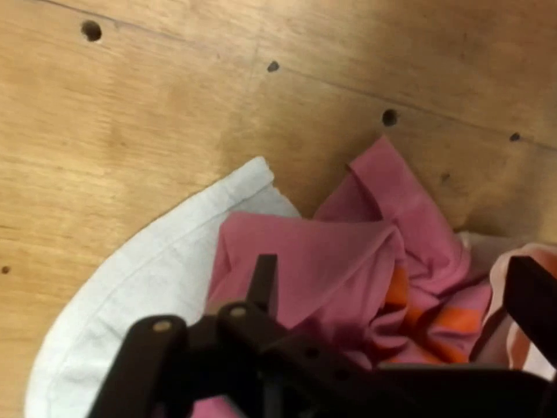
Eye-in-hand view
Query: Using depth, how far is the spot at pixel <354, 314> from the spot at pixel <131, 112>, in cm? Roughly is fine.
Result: 16 centimetres.
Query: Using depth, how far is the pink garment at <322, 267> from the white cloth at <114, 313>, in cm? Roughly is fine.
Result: 13 centimetres.
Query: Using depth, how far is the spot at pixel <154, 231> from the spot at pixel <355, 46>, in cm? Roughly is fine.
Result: 15 centimetres.
